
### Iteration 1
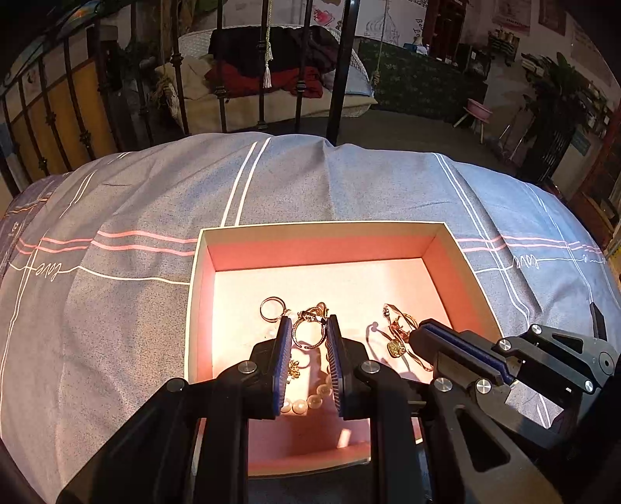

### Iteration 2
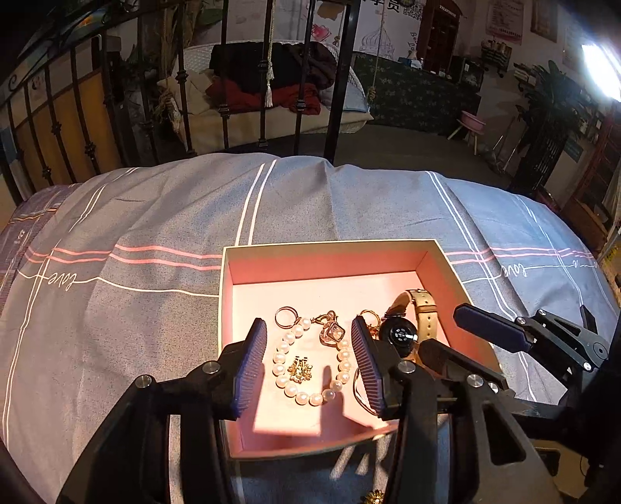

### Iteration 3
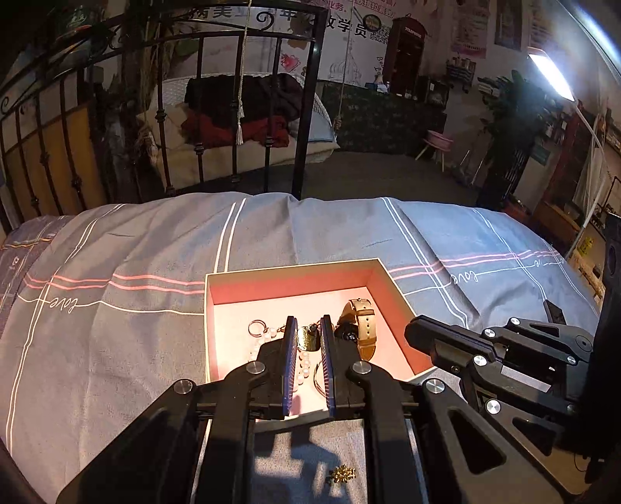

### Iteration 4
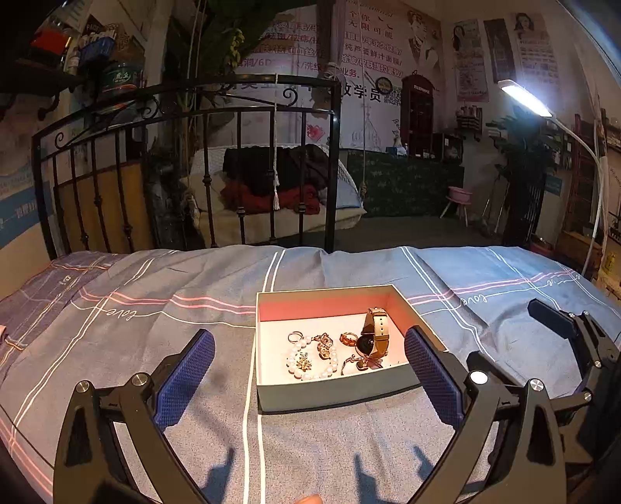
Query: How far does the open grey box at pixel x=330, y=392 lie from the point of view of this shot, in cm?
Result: Approximately 19.3cm.
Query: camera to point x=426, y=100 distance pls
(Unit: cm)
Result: Approximately 240.0cm.
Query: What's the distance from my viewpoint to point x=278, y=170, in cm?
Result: Approximately 147.5cm.
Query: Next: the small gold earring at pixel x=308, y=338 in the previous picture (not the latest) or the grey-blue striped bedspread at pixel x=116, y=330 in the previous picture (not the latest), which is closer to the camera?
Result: The small gold earring.
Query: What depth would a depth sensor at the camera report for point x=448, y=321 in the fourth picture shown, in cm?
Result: Approximately 31.9cm.
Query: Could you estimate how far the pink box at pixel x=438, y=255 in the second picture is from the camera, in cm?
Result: Approximately 20.7cm.
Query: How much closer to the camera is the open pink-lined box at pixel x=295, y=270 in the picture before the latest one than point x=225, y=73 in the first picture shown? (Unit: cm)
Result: 57.8cm.
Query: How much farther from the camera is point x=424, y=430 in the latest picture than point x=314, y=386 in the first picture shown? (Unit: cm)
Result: 2.6cm.
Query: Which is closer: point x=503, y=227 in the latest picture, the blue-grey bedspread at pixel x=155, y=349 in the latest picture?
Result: The blue-grey bedspread at pixel x=155, y=349 in the latest picture.
